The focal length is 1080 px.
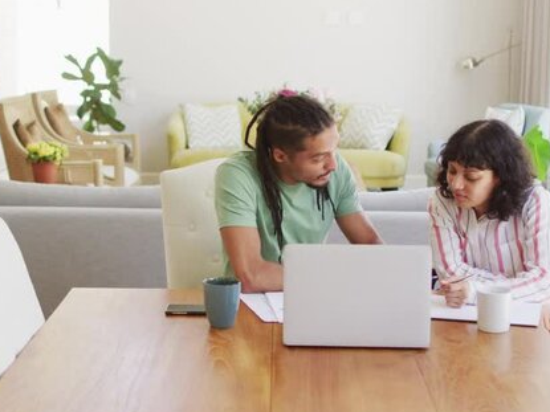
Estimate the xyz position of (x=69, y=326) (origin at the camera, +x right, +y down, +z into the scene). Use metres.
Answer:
(-0.41, 0.24, 2.17)

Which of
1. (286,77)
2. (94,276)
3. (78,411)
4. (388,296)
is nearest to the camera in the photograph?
(78,411)

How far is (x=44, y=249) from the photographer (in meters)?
4.20

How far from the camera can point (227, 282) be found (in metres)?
2.19

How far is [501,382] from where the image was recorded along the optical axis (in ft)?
6.09

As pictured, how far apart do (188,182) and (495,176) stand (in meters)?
0.84

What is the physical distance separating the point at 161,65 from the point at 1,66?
9.36ft

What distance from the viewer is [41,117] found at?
802cm

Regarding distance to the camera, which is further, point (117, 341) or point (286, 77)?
point (286, 77)

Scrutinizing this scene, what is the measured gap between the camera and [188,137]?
8.72m

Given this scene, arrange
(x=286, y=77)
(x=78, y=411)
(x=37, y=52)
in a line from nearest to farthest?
(x=78, y=411) → (x=286, y=77) → (x=37, y=52)

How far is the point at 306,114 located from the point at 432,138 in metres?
6.69

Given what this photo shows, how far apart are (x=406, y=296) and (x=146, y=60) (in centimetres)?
751

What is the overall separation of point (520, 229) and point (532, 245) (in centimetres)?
6

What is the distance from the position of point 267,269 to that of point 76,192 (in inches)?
78.9

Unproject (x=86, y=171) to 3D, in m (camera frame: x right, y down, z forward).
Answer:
(-1.21, -0.22, 6.94)

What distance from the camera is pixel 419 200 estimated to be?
4.12 m

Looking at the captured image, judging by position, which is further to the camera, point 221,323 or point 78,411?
point 221,323

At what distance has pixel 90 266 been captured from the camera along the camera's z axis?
4220 millimetres

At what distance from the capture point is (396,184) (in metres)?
8.40

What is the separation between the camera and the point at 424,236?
4015 millimetres

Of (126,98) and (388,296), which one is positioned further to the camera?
(126,98)

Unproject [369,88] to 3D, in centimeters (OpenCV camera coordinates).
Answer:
(80, -100, 917)
